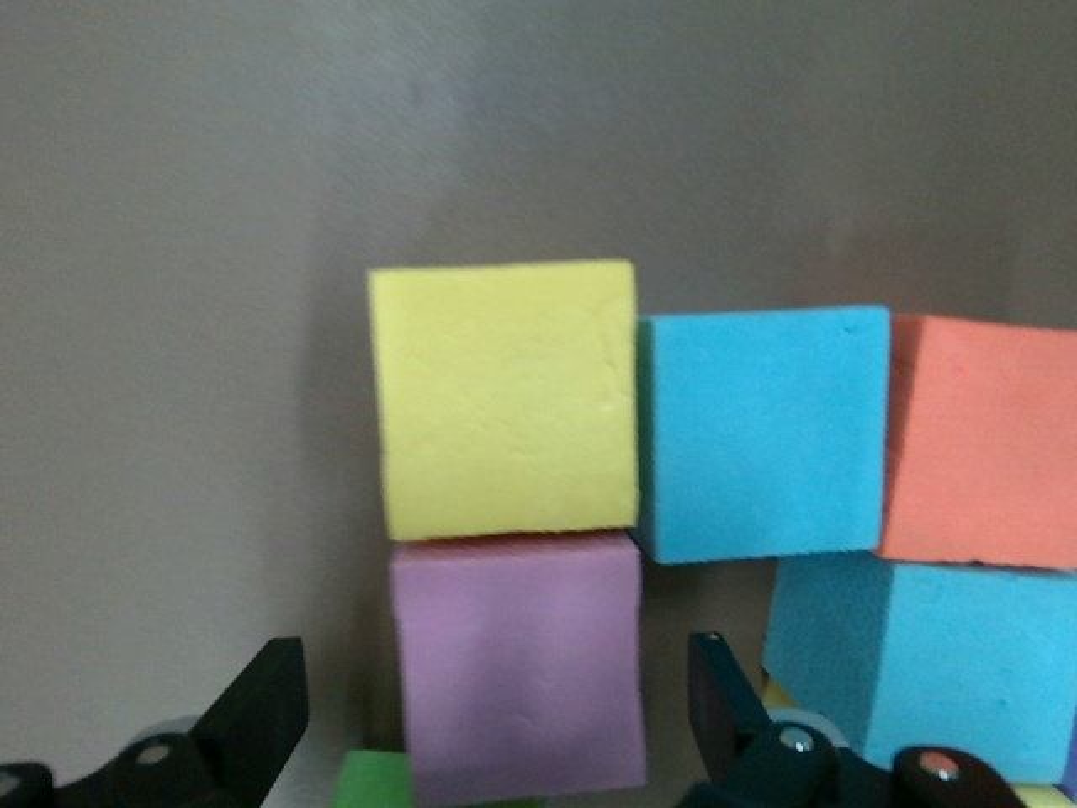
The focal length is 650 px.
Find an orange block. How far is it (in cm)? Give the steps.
Position in the image: (981, 433)
Edges: (977, 560), (989, 323)
Apparent size = √((989 - 977)² + (560 - 323)²) = 237 px
Physical size ≈ 6.0 cm
Depth = focal length · physical size / apparent size = 650 · 6.0 / 237 = 16.5 cm
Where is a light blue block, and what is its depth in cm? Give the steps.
Position in the image: (761, 403)
Edges: (640, 435), (884, 435)
Apparent size = 884 - 640 = 244 px
Physical size ≈ 6.0 cm
Depth = focal length · physical size / apparent size = 650 · 6.0 / 244 = 16.0 cm
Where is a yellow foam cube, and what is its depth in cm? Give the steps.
Position in the image: (507, 362)
Edges: (501, 266), (512, 530)
Apparent size = √((512 - 501)² + (530 - 266)²) = 264 px
Physical size ≈ 5.9 cm
Depth = focal length · physical size / apparent size = 650 · 5.9 / 264 = 14.5 cm
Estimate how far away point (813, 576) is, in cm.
20.1
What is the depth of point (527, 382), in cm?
14.6
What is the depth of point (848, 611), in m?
0.183
